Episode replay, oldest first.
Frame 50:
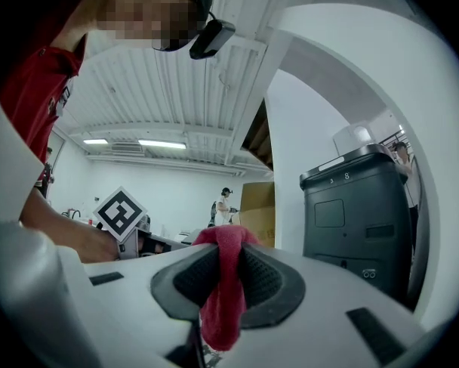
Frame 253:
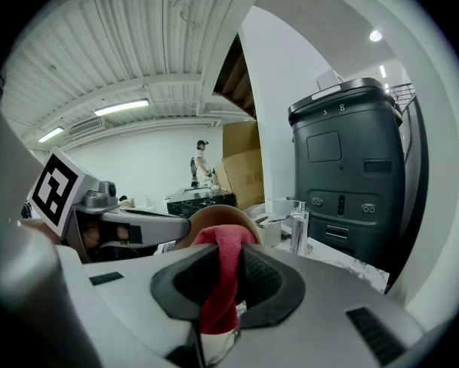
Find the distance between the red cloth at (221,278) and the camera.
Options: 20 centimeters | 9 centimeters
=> 9 centimeters
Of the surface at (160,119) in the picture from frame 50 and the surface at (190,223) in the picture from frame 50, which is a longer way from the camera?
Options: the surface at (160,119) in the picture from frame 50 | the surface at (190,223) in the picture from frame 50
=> the surface at (190,223) in the picture from frame 50
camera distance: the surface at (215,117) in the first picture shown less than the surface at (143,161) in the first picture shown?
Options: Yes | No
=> Yes
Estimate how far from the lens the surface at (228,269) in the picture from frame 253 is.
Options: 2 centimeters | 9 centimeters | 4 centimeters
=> 9 centimeters
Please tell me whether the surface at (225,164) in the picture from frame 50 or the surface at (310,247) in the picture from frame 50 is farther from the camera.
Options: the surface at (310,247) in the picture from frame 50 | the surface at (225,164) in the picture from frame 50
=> the surface at (225,164) in the picture from frame 50
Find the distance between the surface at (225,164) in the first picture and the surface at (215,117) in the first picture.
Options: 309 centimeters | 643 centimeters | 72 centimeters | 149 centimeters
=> 149 centimeters
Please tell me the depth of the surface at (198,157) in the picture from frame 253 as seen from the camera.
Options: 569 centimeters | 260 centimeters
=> 260 centimeters
